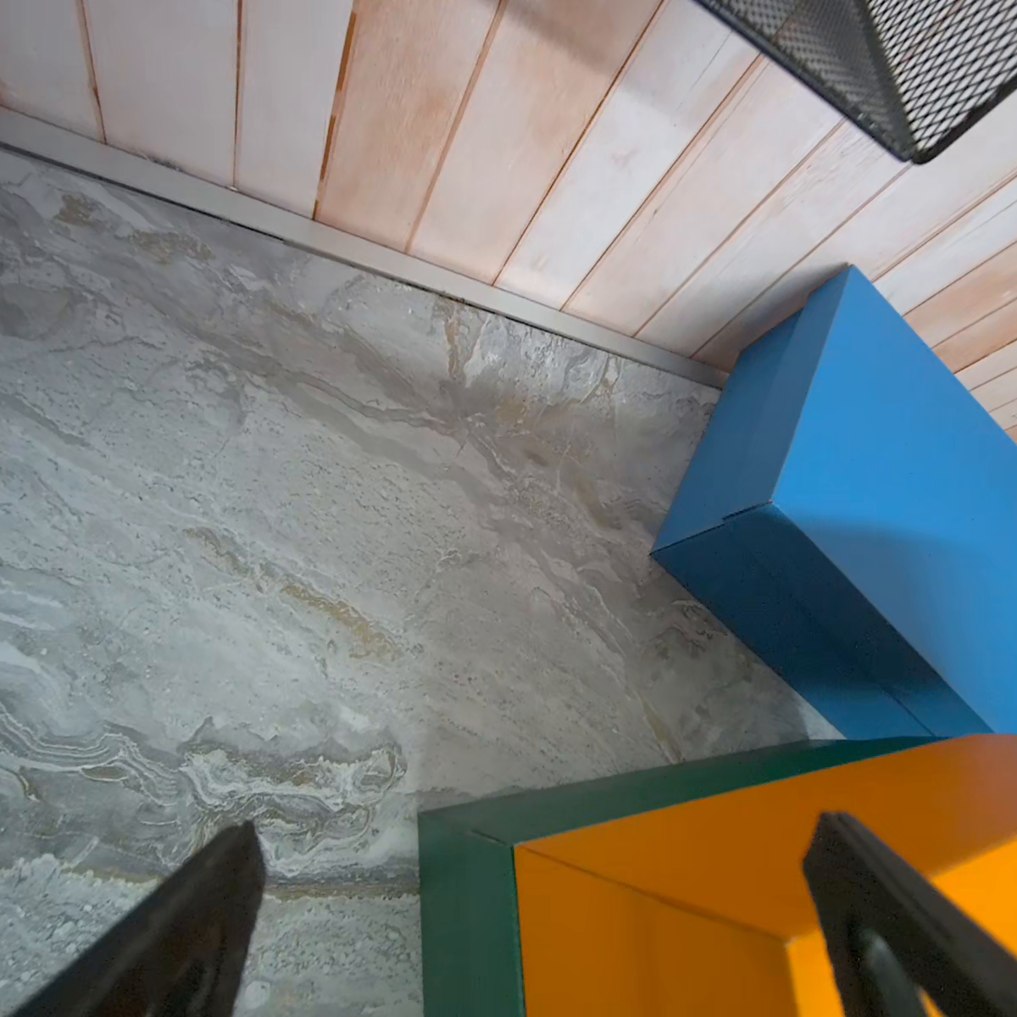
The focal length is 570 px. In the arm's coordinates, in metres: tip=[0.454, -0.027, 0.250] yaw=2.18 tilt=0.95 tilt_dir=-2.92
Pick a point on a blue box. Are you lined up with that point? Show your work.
Blue box: pixel (870, 535)
Spot straight below the gripper: (321, 789)
Offset right in the picture ≈ 0.301 m
Offset up in the picture ≈ 0.139 m
Picture right, in the arm's axes = (cos(yaw), sin(yaw)) = (cos(2.18), sin(2.18)) = (-0.572, 0.820)
Picture up, in the arm's axes = (-sin(yaw), cos(yaw)) = (-0.820, -0.572)
Move = offset right × picture right + offset up × picture up = 0.301 × (-0.572, 0.820) + 0.139 × (-0.820, -0.572) = (-0.286, 0.167) m
Goal = tip + move = (0.454, -0.027) + (-0.286, 0.167) = (0.168, 0.140) m
Distance to move = √((-0.286)² + 0.167²) = 0.331 m
Lined up (within 0.02 m)? 0.331 ≥ 0.02, so no
